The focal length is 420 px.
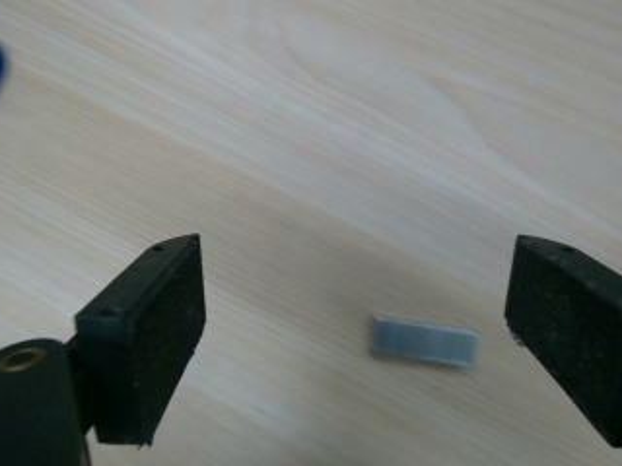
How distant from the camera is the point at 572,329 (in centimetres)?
7.7

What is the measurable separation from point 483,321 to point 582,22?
0.128m

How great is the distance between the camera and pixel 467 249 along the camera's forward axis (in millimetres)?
156

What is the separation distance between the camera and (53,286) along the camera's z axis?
0.166m

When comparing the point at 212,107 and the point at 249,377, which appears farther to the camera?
the point at 212,107

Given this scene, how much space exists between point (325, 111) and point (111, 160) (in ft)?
0.294

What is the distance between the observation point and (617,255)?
0.497 ft

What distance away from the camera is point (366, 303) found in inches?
6.12

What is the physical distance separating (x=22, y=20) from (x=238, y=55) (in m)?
0.101

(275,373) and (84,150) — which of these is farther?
(84,150)

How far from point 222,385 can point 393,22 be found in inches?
6.31

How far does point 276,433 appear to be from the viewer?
15.0cm

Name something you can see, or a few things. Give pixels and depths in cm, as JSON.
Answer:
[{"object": "staple strip", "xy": [424, 342], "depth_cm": 14.6}]

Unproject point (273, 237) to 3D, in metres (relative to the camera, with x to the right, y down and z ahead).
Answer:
(-0.014, 0.002, 0.162)

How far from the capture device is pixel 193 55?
18.0cm

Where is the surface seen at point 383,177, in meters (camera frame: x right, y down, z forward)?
(0.028, -0.021, 0.163)

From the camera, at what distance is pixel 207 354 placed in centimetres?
15.7
